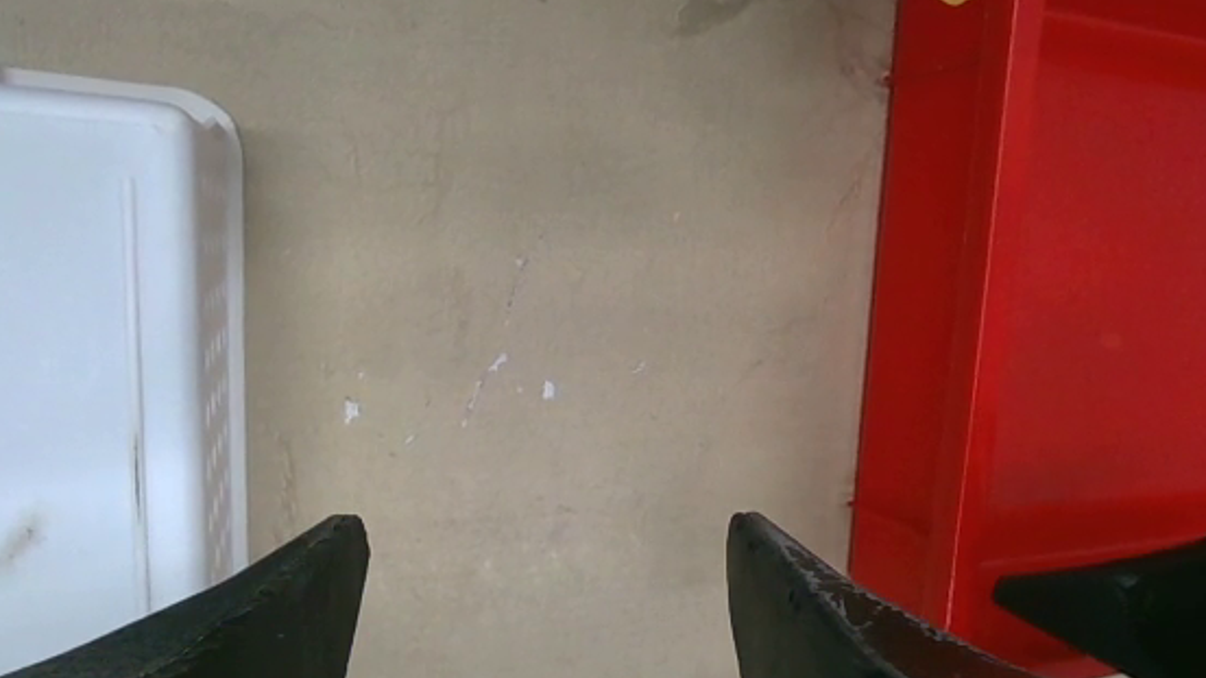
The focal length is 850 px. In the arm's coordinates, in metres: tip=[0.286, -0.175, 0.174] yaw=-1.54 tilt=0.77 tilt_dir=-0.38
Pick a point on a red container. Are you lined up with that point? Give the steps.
Red container: pixel (1071, 373)
Going straight down, the gripper lands at: (395, 404)
Gap right in the picture: about 0.326 m
Gap up in the picture: about -0.002 m
Picture right, in the arm's axes = (cos(yaw), sin(yaw)) = (cos(-1.54), sin(-1.54)) = (0.031, -1.000)
Picture up, in the arm's axes = (-sin(yaw), cos(yaw)) = (1.000, 0.031)
Move = gap right * picture right + gap up * picture up = 0.326 * (0.031, -1.000) + (-0.002) * (1.000, 0.031) = (0.008, -0.326) m
Target = tip + move = (0.286, -0.175) + (0.008, -0.326) = (0.294, -0.501) m
Distance to move = sqrt(0.008^2 + (-0.326)^2) = 0.326 m
Lined up (within 0.02 m)? 0.326 >= 0.02, so no
